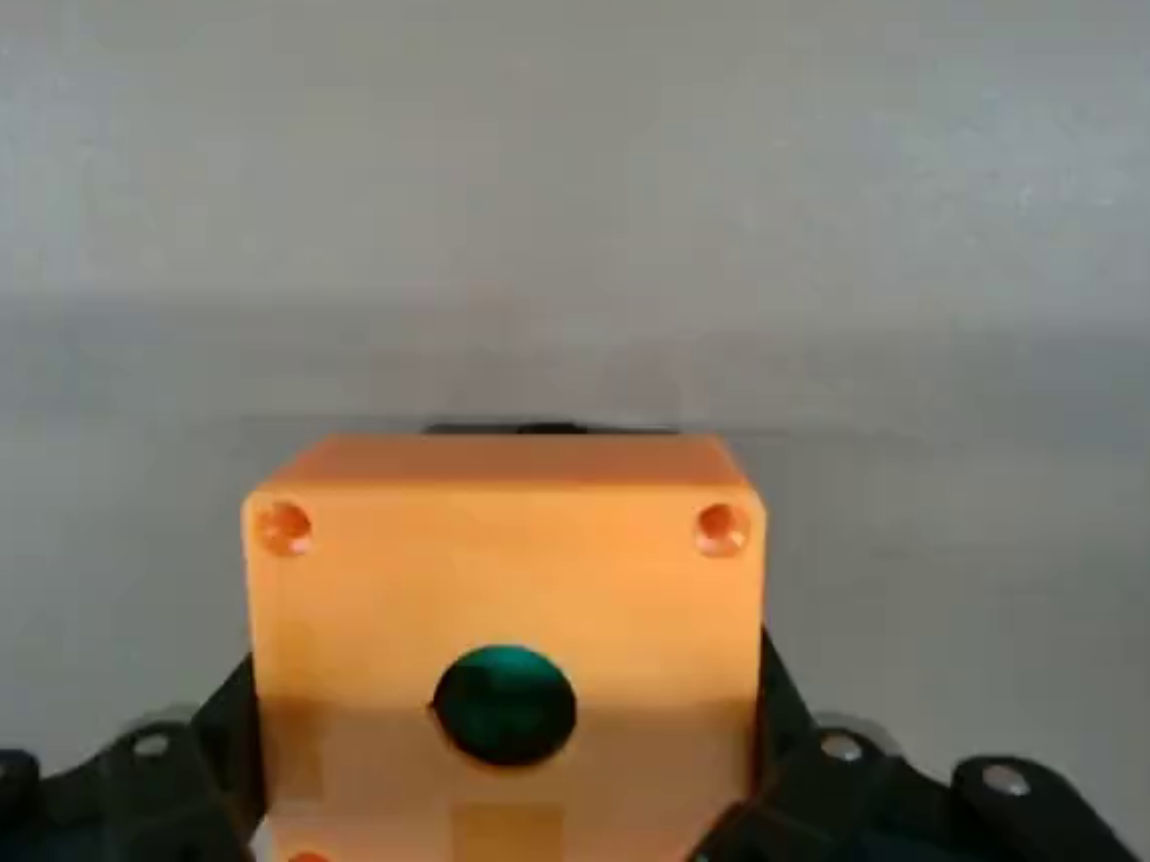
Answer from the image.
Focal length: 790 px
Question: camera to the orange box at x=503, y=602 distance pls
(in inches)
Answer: about 4.5 in

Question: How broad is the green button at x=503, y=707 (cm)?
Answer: about 2.1 cm

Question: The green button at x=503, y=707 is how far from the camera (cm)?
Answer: about 12.1 cm

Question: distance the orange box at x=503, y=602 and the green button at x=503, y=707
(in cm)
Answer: about 1.9 cm

